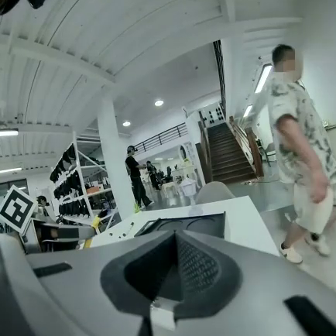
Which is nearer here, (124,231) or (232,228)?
(232,228)

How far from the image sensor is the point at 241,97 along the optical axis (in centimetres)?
329.0

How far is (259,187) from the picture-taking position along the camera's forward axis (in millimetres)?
1892

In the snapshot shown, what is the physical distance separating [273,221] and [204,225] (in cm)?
144.9

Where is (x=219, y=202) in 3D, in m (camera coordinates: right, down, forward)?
(0.293, 0.197, 0.613)

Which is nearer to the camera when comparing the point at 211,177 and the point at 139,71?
the point at 139,71

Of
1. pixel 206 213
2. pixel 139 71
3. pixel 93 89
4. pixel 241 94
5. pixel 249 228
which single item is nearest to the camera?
pixel 249 228

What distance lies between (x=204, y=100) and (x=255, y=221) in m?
8.732

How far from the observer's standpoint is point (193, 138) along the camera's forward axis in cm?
330.0

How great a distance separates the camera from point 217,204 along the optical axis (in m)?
0.596

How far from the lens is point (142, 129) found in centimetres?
835.3

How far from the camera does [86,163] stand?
6.125ft

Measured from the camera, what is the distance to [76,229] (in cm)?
17.3

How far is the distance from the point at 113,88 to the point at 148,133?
6.444 meters

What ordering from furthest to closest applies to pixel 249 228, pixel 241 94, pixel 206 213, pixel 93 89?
pixel 241 94 → pixel 93 89 → pixel 206 213 → pixel 249 228

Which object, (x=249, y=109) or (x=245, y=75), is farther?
(x=249, y=109)

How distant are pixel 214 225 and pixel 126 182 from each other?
1.877m

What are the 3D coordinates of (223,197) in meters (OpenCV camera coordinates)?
(0.504, 0.271, 0.977)

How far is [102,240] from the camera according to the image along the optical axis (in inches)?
19.91

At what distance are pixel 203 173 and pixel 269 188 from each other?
1713mm

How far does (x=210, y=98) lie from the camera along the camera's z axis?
7074mm

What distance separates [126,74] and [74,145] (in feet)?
4.784

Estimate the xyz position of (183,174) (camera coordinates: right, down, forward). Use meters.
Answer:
(0.482, 0.199, 3.513)
